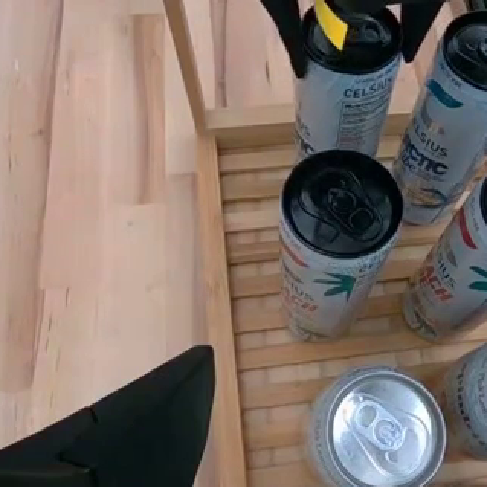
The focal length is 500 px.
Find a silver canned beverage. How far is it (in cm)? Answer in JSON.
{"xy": [344, 89], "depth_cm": 24.9}
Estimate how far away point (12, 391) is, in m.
0.338
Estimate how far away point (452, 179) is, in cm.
33.0
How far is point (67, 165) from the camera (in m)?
0.402
